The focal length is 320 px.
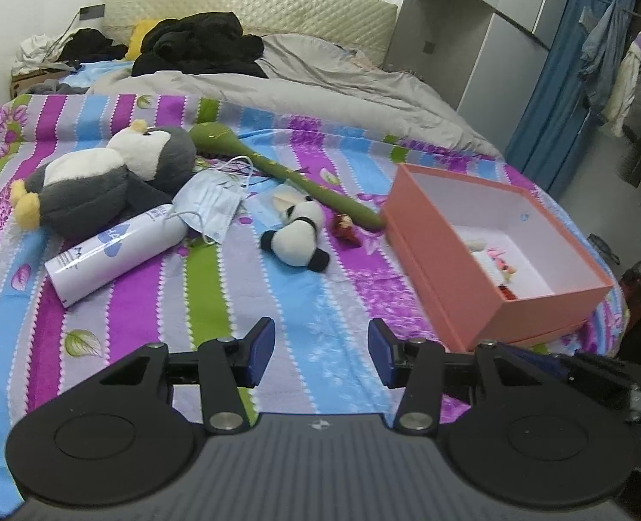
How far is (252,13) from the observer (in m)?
1.419

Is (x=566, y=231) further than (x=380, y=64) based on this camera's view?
No

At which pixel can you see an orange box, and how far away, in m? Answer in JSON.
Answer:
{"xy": [422, 256], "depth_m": 0.438}

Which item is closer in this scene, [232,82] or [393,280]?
[393,280]

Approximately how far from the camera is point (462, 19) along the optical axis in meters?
1.565

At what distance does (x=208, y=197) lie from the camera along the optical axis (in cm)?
45.6

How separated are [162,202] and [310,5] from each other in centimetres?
176.9

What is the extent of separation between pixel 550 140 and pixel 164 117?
2.475 m

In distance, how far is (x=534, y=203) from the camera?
565 millimetres

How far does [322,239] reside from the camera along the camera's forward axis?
19.62 inches

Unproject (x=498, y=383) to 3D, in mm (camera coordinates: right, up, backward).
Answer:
(46, -33, -70)

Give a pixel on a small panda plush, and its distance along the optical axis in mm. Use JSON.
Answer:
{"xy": [298, 239], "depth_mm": 413}

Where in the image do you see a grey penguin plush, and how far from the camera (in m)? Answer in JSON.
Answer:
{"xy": [108, 181], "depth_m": 0.354}

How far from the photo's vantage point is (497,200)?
23.48 inches

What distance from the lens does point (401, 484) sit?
0.043 m

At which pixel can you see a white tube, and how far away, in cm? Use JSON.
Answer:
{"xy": [112, 256], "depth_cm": 32.3}

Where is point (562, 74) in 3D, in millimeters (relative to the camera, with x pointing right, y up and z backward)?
(1834, 1382, -1590)

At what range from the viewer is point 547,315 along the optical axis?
344 mm

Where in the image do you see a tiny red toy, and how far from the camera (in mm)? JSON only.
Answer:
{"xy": [345, 228], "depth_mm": 494}

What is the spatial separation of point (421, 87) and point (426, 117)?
421mm

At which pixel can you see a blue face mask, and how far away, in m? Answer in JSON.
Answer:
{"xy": [213, 202], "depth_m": 0.454}

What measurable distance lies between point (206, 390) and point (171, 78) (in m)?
0.811

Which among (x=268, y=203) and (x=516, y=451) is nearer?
(x=516, y=451)
